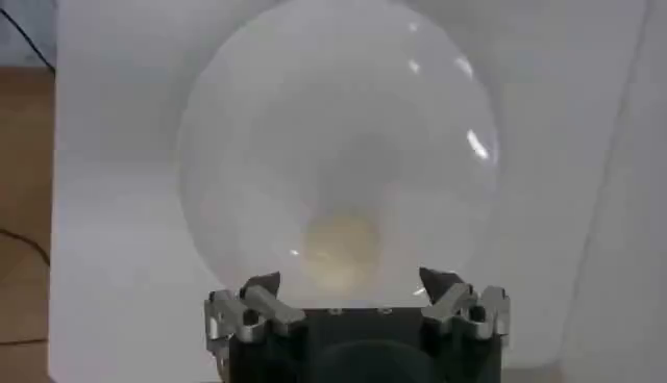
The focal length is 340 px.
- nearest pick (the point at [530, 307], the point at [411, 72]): the point at [411, 72]
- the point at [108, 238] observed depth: 294 millimetres
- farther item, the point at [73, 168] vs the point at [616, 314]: the point at [616, 314]
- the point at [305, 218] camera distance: 332 millimetres
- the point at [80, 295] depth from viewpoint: 296 millimetres
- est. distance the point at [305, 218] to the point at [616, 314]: 381 millimetres
